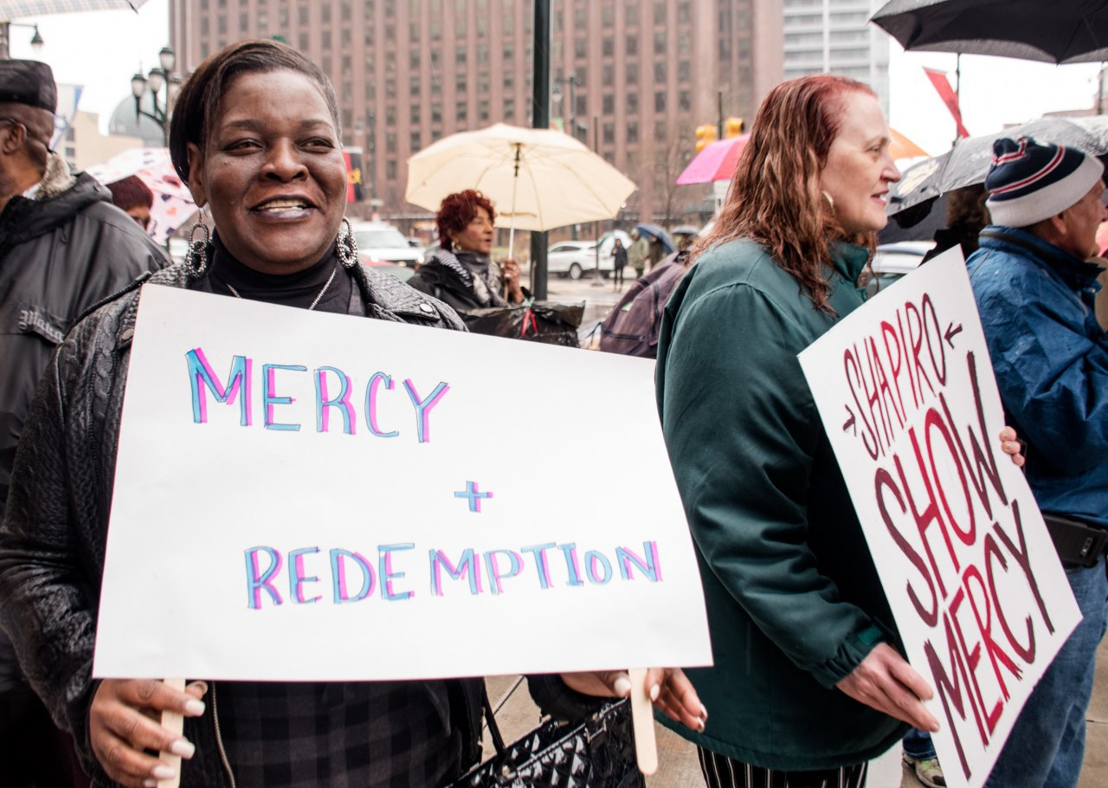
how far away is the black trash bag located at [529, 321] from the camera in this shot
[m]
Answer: 4.833
